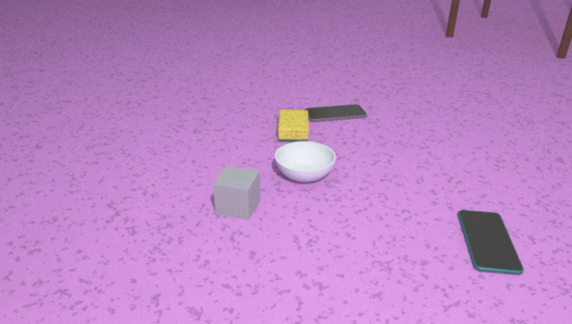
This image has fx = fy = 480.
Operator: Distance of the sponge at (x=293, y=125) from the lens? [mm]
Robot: 1039 mm
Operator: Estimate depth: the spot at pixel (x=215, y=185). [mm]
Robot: 785 mm
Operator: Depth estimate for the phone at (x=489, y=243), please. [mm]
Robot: 742 mm
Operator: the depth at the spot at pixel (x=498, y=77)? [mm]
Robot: 1400 mm
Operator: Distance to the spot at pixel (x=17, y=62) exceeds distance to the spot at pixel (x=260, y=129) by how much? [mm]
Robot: 389 mm
